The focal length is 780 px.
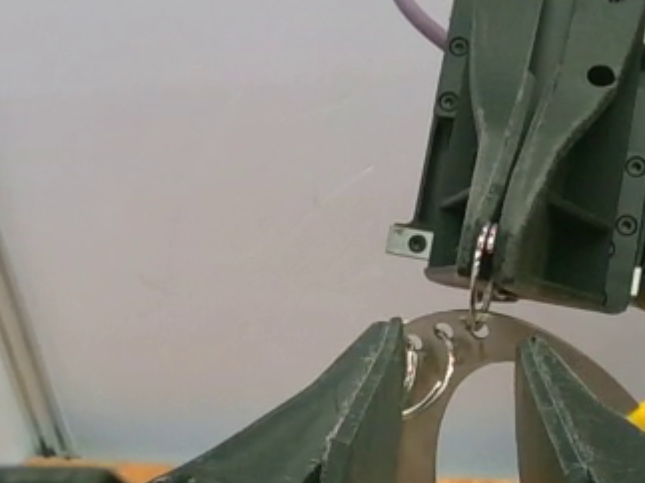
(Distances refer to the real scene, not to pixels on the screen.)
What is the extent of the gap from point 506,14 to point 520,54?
0.052 feet

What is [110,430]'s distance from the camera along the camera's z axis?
3.367 ft

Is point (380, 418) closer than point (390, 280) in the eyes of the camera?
Yes

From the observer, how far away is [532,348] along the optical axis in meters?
0.13

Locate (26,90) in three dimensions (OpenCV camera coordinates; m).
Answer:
(-0.305, -0.158, 0.881)

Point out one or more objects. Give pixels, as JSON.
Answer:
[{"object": "keyring", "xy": [428, 444]}]

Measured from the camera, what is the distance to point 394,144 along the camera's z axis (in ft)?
2.54

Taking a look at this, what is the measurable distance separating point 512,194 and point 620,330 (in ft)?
2.13

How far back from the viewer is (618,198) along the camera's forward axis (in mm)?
220

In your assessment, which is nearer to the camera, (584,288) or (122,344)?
(584,288)

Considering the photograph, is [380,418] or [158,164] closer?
[380,418]

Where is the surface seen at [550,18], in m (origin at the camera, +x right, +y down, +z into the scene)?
(0.066, -0.065, 0.219)

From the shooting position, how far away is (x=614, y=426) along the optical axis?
0.09 metres

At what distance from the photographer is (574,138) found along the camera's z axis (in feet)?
0.65

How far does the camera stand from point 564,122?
198 mm

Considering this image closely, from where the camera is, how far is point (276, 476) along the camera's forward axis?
0.261 ft

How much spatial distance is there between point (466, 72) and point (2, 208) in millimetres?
816

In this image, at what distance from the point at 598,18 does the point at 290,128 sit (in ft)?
1.98
